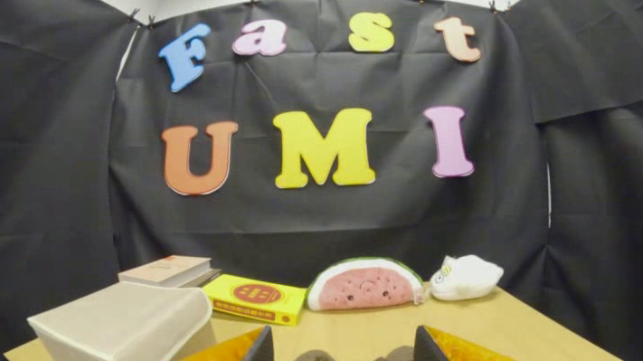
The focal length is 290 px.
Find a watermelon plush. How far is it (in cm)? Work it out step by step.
Location: (358, 283)
Endpoints: (310, 286), (420, 279)
Size in pixels = √((420 − 310)² + (286 − 279)²) = 110 px
Physical size ≈ 28.4 cm
Depth = focal length × physical size / size in pixels = 290 × 28.4 / 110 = 74.9 cm
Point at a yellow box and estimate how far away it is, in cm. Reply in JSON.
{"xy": [254, 299], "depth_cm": 65.2}
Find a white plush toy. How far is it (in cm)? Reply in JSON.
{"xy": [467, 277], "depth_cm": 68.5}
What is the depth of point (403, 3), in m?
1.108
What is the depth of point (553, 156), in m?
1.007
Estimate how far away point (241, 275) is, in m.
1.012
